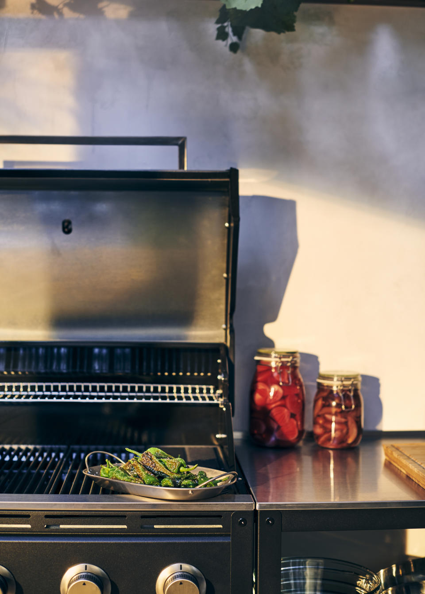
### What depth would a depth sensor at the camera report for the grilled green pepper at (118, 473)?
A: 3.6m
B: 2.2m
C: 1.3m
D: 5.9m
C

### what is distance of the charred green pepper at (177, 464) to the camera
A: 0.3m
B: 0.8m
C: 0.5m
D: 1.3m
D

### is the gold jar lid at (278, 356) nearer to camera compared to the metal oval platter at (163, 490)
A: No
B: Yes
A

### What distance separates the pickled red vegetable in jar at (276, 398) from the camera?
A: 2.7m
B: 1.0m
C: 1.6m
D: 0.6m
C

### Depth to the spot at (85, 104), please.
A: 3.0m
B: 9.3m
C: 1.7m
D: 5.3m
C

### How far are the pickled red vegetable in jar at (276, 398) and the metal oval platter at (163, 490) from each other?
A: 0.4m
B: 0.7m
A

